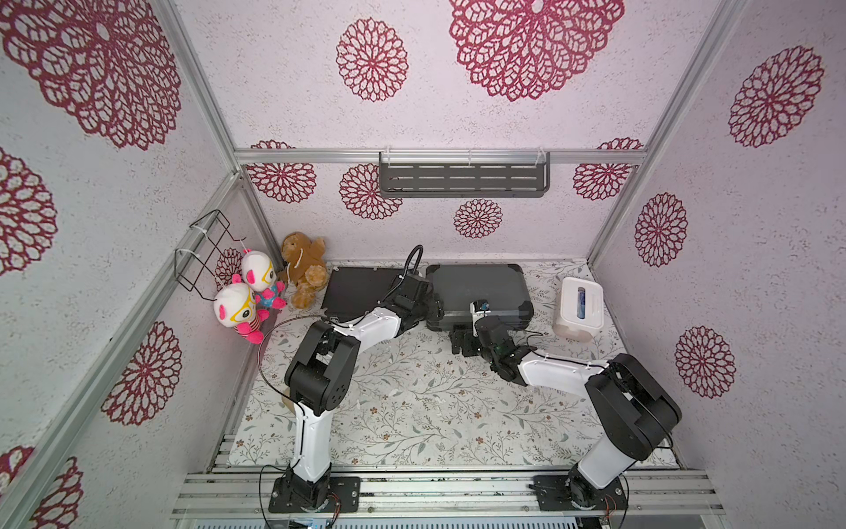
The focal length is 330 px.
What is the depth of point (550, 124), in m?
0.90
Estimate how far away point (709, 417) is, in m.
0.78
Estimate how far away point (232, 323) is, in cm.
86.1
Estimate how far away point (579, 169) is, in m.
1.01
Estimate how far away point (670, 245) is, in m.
0.90
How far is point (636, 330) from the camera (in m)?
1.04
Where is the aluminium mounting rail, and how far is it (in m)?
(455, 492), 0.769 m
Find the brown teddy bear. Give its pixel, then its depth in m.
(306, 272), 1.006 m
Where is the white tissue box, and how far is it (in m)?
(580, 314), 1.002 m
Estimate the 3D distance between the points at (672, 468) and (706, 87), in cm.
92.9
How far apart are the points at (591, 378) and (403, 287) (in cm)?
43.9
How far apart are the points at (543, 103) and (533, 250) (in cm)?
53.8
